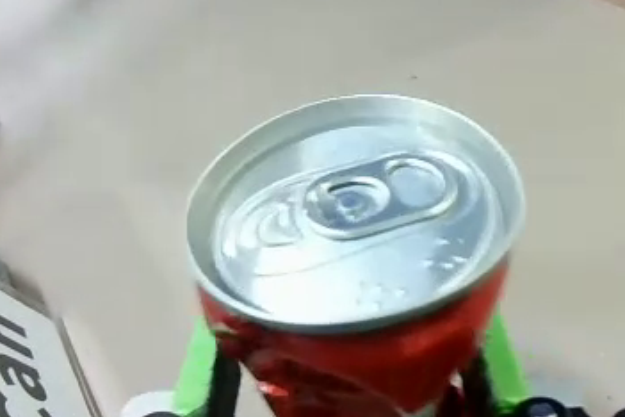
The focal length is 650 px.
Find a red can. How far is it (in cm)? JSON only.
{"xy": [355, 225], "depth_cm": 9.3}
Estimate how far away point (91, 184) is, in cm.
33.6
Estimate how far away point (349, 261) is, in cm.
8.8
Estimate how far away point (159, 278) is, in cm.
27.0
